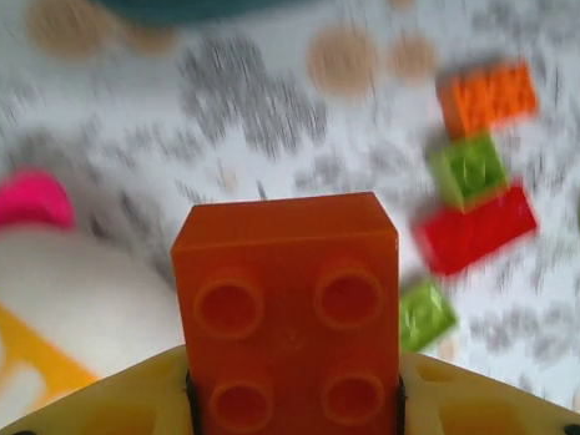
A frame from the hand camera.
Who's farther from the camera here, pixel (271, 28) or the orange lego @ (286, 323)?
pixel (271, 28)
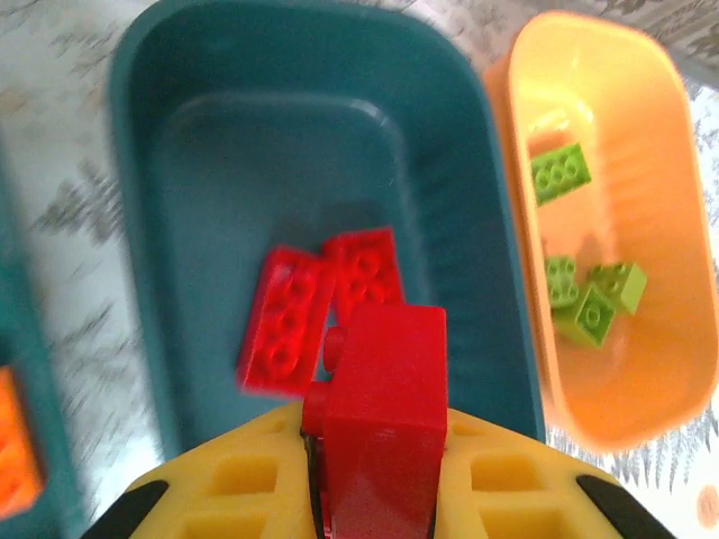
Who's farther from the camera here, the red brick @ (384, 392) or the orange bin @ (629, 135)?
orange bin
